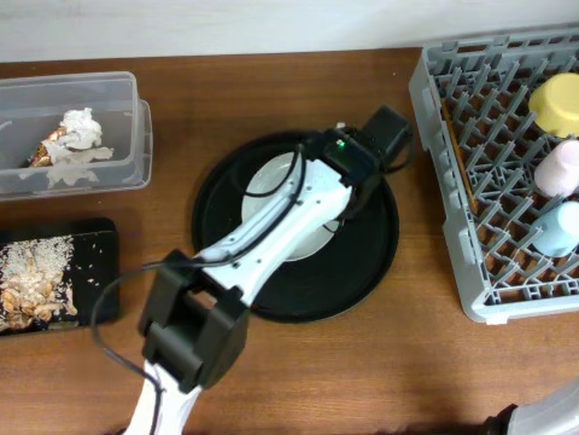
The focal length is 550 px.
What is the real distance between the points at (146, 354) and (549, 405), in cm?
44.2
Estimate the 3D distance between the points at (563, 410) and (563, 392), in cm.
2.5
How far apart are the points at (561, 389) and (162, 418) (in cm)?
43.5
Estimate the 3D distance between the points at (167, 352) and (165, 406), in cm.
8.7
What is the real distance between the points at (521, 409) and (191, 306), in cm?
43.0
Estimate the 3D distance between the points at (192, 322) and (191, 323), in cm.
0.2
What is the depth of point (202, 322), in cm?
53.4
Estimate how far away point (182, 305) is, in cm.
54.1
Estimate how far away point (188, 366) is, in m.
0.517
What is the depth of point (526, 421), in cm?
65.3
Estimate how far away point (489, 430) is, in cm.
70.7
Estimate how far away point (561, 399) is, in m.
0.590
